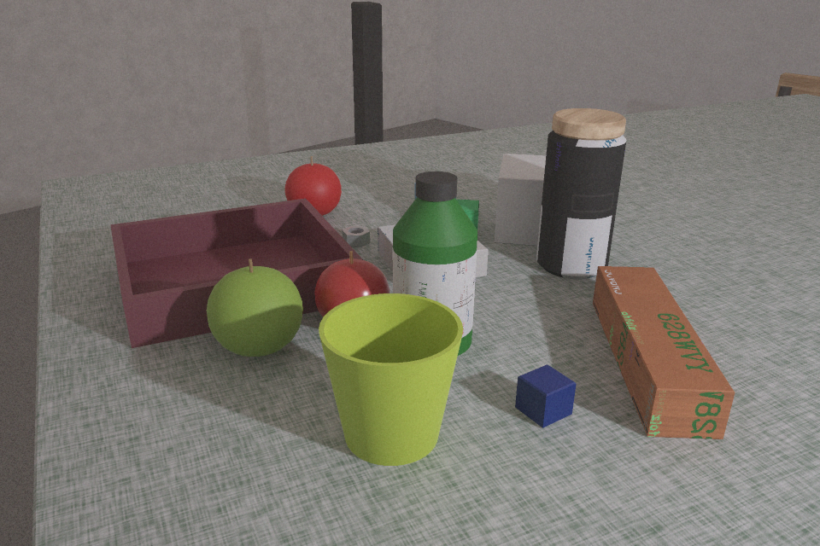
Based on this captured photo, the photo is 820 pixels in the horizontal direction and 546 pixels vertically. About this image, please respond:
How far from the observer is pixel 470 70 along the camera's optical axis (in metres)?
4.603

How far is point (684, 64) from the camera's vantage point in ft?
11.701

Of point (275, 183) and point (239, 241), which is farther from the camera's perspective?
point (275, 183)

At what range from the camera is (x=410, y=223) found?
0.491 m

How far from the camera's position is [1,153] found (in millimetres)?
3073

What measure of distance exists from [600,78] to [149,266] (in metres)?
3.707

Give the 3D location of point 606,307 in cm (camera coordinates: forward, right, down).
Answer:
(55.4, 15.9, 2.8)

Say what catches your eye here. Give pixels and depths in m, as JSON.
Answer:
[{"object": "cup", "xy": [390, 394], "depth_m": 0.381}, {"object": "box", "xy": [661, 356], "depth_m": 0.459}]

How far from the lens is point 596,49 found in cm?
389.7

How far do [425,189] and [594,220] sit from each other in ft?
0.681

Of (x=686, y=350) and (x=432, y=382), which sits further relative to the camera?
(x=686, y=350)

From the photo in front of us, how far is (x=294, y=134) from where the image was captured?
13.608 ft

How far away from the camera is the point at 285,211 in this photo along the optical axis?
71.6 centimetres

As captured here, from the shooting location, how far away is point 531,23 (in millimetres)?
4153

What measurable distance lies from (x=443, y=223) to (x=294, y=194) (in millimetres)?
321

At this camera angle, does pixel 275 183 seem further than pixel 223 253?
Yes

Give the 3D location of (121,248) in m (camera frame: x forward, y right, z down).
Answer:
(0.605, -0.254, -0.021)

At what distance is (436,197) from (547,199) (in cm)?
18.7
